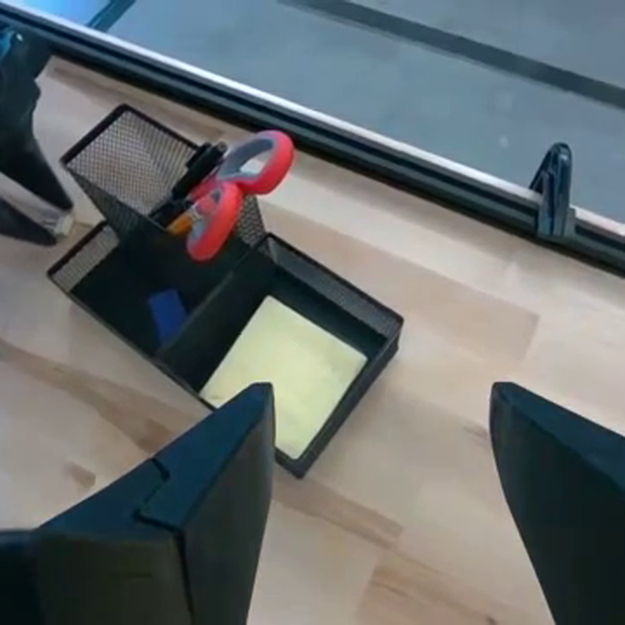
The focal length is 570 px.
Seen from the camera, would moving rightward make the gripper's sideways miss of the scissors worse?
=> yes
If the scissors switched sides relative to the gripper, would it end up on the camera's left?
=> no
